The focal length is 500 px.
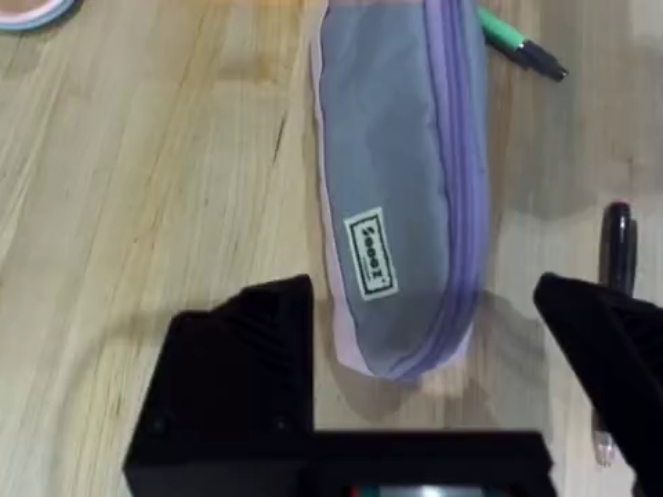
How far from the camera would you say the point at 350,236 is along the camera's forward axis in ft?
0.777

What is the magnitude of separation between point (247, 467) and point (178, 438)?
0.050 ft

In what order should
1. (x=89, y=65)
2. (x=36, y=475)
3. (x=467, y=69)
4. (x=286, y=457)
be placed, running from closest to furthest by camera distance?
1. (x=286, y=457)
2. (x=467, y=69)
3. (x=36, y=475)
4. (x=89, y=65)

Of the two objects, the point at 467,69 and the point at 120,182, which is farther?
the point at 120,182

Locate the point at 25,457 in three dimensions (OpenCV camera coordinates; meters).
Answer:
(-0.159, 0.109, 0.254)

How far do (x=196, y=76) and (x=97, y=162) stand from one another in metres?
0.079

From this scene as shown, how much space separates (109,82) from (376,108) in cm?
17.7

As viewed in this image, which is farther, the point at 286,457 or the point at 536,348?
the point at 536,348

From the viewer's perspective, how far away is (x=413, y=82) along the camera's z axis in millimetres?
215

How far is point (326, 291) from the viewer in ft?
0.922

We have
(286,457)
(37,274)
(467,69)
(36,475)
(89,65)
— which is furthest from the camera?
(89,65)

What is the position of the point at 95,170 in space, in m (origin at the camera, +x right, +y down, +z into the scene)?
(-0.138, -0.046, 0.291)

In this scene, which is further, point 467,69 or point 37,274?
point 37,274

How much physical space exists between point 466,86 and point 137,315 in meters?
0.203

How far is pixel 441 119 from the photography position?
0.689 ft

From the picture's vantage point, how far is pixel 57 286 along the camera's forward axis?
10.80 inches

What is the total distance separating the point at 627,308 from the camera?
159 mm

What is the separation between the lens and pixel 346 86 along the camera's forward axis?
247 millimetres

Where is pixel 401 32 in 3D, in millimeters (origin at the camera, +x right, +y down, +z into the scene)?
(30, -94, 222)

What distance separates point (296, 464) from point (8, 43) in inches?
13.33

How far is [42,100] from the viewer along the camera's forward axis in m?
0.299

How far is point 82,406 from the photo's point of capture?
0.261m

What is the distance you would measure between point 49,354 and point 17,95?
6.21 inches
